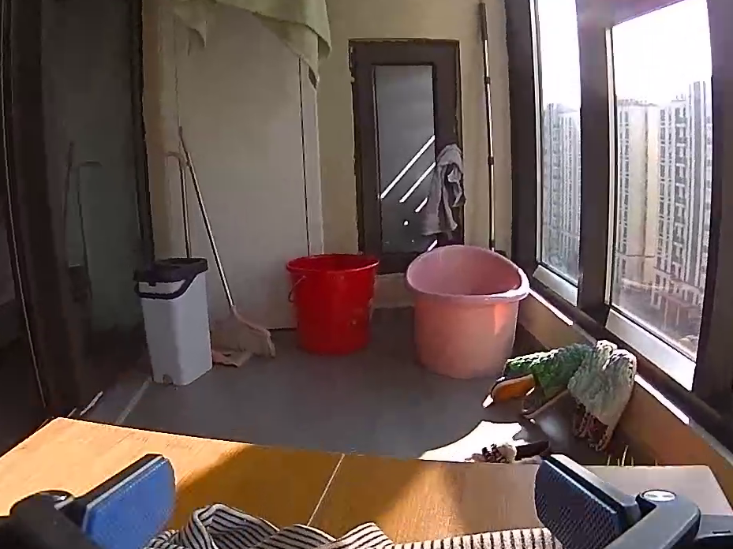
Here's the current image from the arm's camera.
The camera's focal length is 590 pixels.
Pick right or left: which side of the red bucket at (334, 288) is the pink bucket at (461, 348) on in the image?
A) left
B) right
B
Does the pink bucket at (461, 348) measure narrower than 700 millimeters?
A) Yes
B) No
A
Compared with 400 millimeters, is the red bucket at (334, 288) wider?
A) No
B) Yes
A
